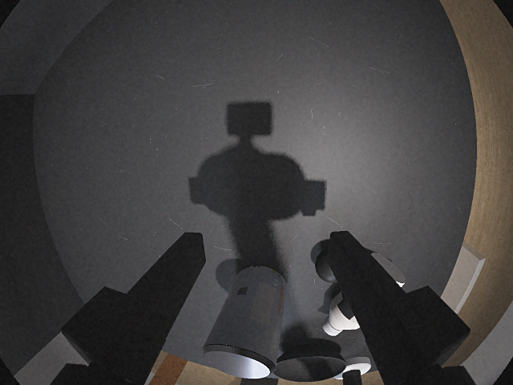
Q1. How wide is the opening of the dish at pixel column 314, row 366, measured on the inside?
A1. 13.1 cm

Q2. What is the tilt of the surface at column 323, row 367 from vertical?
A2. 37°

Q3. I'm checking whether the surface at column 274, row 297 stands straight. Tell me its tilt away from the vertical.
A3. 0°

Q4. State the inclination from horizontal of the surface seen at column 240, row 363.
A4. 0°

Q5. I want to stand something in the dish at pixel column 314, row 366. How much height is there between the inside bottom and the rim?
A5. 3.8 cm

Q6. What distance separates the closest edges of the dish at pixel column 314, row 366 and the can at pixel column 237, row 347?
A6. 11.1 cm

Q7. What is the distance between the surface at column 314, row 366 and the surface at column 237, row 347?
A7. 31.0 cm

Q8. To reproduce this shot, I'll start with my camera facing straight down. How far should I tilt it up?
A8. 18°

